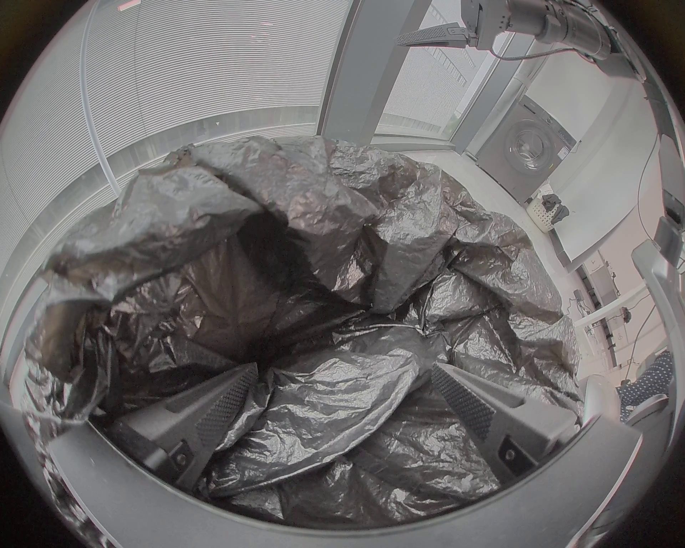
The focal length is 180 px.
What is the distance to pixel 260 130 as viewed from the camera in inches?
14.84

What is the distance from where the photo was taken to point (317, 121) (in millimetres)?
459

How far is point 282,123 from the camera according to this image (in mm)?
400

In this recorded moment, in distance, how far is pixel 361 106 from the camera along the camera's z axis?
0.371 metres

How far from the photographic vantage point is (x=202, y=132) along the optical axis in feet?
0.907

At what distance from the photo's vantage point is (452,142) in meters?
1.171

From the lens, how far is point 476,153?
1306mm

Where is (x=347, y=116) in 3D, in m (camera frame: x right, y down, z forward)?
(0.012, -0.439, 0.411)

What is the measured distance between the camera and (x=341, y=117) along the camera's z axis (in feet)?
1.381

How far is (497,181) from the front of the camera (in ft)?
4.052
